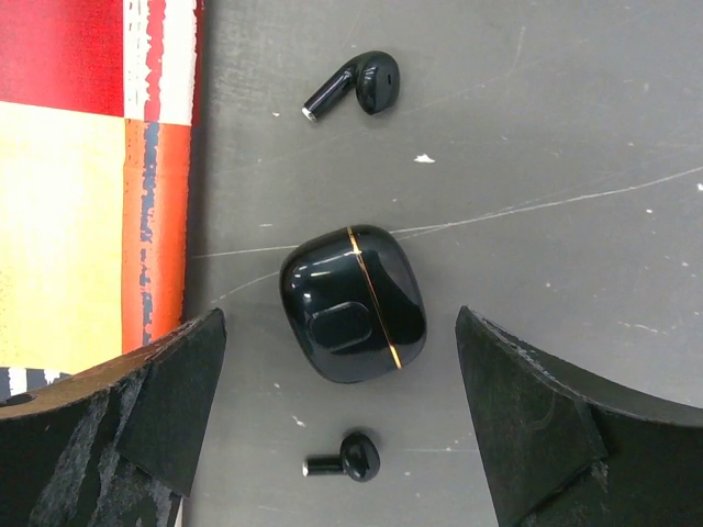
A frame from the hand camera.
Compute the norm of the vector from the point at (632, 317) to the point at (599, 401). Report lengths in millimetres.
around 117 millimetres
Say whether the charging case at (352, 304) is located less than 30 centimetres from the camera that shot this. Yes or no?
yes
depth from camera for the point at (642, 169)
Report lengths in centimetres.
around 15.5 centimetres
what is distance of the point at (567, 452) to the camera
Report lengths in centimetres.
around 7.7 centimetres
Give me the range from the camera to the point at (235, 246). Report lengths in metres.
around 0.151 metres
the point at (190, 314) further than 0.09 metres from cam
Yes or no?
yes
